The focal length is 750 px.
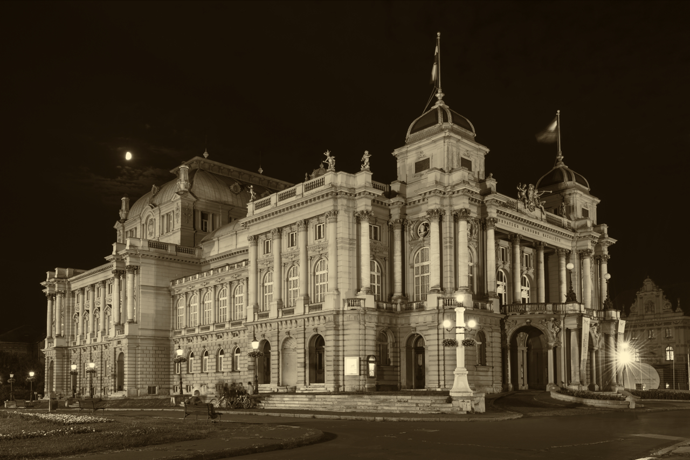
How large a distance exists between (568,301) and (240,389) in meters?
26.4

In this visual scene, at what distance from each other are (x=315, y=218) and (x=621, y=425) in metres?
34.6

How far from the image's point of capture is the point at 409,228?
6156 centimetres

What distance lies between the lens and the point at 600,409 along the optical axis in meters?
44.4

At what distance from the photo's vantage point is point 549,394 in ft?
174

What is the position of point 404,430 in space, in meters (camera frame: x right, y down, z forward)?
(2.35, 7.89, 29.47)

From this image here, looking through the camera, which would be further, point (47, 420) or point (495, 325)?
point (495, 325)

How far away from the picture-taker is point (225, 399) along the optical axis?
51125mm

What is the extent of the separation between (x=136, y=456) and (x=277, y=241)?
45.4 metres

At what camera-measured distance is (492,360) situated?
58.0 metres

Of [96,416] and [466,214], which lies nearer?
[96,416]

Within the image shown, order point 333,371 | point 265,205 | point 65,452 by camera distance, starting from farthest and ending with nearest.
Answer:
point 265,205 → point 333,371 → point 65,452

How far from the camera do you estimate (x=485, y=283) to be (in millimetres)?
60344

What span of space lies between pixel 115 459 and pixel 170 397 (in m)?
51.7

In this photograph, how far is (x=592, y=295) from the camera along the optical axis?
7300cm

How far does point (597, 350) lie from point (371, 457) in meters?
47.2

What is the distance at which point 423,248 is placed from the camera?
60.4m

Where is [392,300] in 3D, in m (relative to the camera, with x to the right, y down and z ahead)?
(3.82, 5.67, 59.91)

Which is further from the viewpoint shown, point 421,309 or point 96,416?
point 421,309

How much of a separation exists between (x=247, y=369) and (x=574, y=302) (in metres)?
29.1

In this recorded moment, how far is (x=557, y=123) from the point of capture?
7644 cm

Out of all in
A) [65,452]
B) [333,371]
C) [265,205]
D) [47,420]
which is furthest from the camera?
[265,205]

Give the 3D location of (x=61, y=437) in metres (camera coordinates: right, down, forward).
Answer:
(-9.58, 6.99, 25.25)
